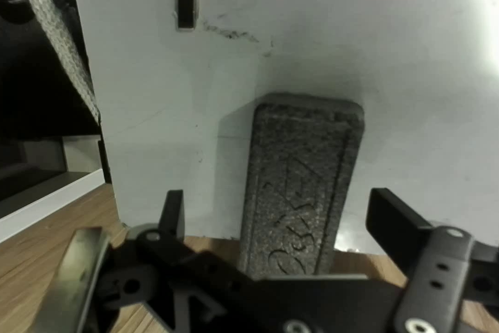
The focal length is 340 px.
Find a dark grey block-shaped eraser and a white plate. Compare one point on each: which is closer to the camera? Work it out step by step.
Dark grey block-shaped eraser: pixel (298, 175), depth ≈ 16.8 cm
White plate: pixel (161, 152), depth ≈ 22.1 cm
Comparison: 16.8 < 22.1
Closer: dark grey block-shaped eraser
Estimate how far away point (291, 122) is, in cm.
16.1
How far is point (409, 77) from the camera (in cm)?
16.4
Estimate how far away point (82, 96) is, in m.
0.255
